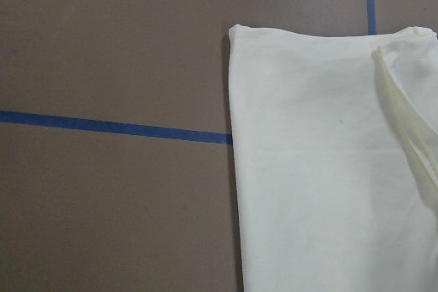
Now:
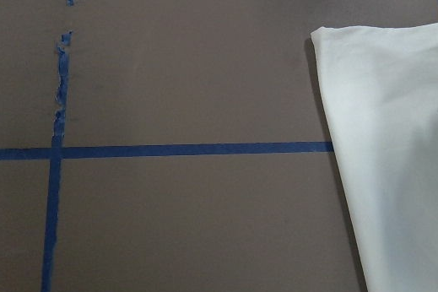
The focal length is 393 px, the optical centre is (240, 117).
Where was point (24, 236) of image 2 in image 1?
out of view
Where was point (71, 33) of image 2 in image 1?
out of view
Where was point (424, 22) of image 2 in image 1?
[342, 36]
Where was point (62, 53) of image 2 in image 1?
out of view
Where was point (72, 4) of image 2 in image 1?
out of view
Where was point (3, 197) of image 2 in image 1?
out of view
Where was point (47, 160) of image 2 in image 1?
out of view
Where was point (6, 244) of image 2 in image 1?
out of view
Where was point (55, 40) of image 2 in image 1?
out of view
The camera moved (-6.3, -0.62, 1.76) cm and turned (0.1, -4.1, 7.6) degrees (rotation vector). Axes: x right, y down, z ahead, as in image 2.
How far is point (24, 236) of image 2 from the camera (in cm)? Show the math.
In image 1: out of view, so can't triangulate
Estimated depth ≈ 32.0 cm
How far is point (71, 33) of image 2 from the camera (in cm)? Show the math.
In image 1: out of view, so can't triangulate
Estimated depth ≈ 36.8 cm
